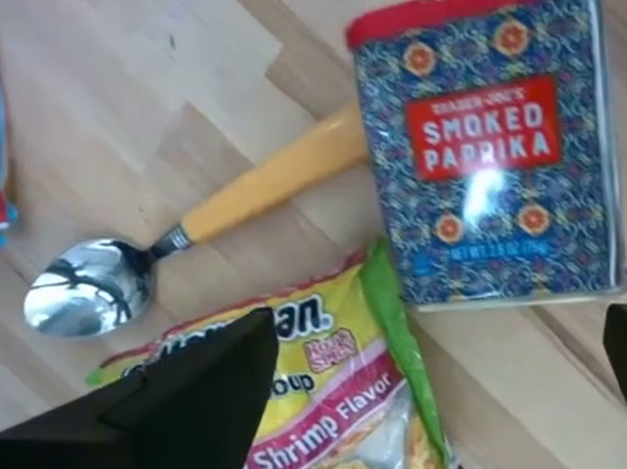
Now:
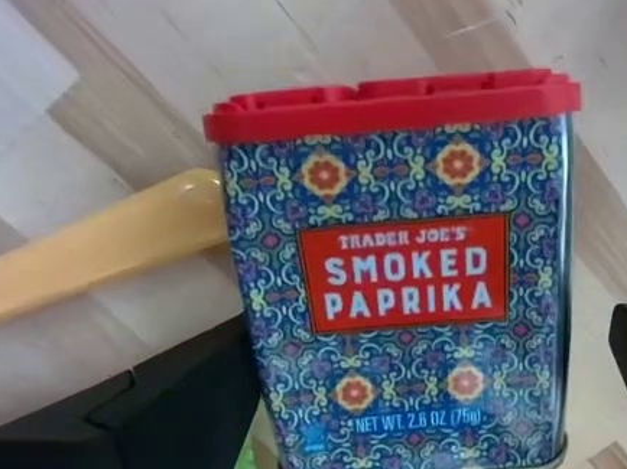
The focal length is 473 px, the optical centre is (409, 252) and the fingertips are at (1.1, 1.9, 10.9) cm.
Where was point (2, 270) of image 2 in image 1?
[240, 185]
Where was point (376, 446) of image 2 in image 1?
[466, 271]
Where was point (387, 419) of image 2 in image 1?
[474, 249]
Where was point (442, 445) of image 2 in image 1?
[517, 270]
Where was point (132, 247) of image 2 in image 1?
[317, 160]
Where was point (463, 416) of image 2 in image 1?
[532, 247]
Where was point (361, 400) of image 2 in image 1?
[455, 234]
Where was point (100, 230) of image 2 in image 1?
[298, 149]
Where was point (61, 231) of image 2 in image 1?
[274, 157]
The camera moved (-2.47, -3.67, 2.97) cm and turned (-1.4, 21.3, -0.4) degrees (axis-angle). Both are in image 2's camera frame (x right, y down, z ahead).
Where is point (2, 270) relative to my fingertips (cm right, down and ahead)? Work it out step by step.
In image 1: (240, 185)
Lens distortion: small
With the camera's turn undone = (240, 185) rotated by (1.4, -21.3, 0.4) degrees = (-2, 153)
Shift in y = 153 − 270 = -117 px
Pixels from centre = 153 − 252 = -99 px
Depth = (focal length × move down − pixels from centre × move ahead) / shift = (473 × (-3.67) − (-99) × 2.97) / (-117) = (-1735.91 − (-294.03)) / (-117) = -1441.88 / (-117) = 12.3 cm
Right of the camera = (x − centre x) × depth / focal length = (2 − 409) × 12.3 / 473 = -10.6 cm
Down from the camera = (y − centre y) × depth / focal length = (270 − 252) × 12.3 / 473 = 0.5 cm
From the fingertips = (right, down, depth) − fingertips = (-10.6, 0.5, 12.3) − (1.1, 1.9, 10.9) = (-11.7, -1.4, 1.4) cm
Between the fingers? no
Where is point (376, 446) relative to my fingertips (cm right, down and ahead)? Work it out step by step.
In image 1: (466, 271)
Lens distortion: small
With the camera's turn undone = (466, 271) rotated by (1.4, -21.3, 0.4) degrees = (287, 259)
Shift in y = 259 − 446 = -187 px
Pixels from centre = 259 − 252 = 7 px
Depth = (focal length × move down − pixels from centre × move ahead) / shift = (473 × (-3.67) − 7 × 2.97) / (-187) = (-1735.91 − 20.79) / (-187) = -1756.7 / (-187) = 9.4 cm
Right of the camera = (x − centre x) × depth / focal length = (376 − 409) × 9.4 / 473 = -0.7 cm
Down from the camera = (y − centre y) × depth / focal length = (446 − 252) × 9.4 / 473 = 3.9 cm
From the fingertips = (right, down, depth) − fingertips = (-0.7, 3.9, 9.4) − (1.1, 1.9, 10.9) = (-1.8, 2.0, -1.5) cm
Between the fingers? maybe
